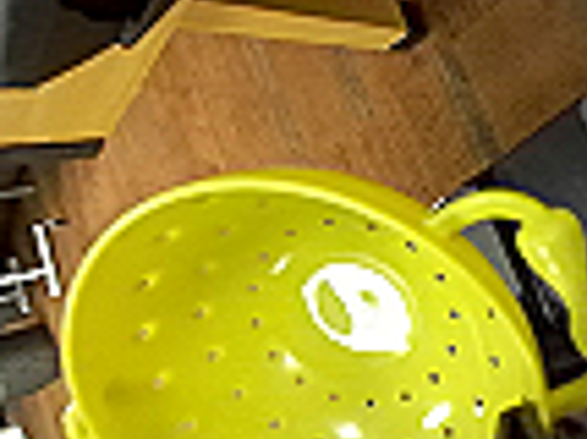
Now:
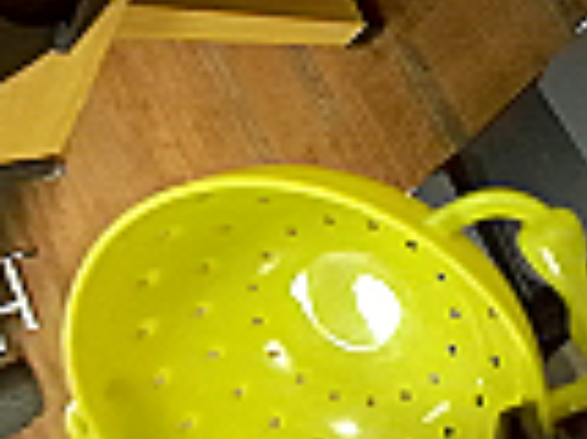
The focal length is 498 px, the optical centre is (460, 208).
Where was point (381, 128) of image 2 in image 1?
[414, 135]
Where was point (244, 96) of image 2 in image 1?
[282, 90]
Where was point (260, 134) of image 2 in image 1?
[294, 128]
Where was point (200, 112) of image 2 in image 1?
[237, 102]
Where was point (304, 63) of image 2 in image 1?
[343, 63]
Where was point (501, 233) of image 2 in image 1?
hidden
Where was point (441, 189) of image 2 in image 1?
hidden
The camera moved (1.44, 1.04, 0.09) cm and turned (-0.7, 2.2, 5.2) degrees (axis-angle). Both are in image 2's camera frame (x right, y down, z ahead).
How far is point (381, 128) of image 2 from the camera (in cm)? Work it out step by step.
Same point in image 1: (414, 135)
Lens distortion: small
Corrected for the turn = (414, 135) rotated by (0.7, -2.2, -5.2) degrees = (388, 134)
Parallax in x = 388 - 381 = 7 px, too small to triangulate
Depth by eye ~ 112.1 cm
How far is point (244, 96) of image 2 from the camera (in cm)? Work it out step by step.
Same point in image 1: (282, 90)
Lens distortion: small
Corrected for the turn = (282, 90) rotated by (0.7, -2.2, -5.2) degrees = (249, 100)
Parallax in x = 249 - 244 = 5 px, too small to triangulate
Depth by eye ~ 139.7 cm
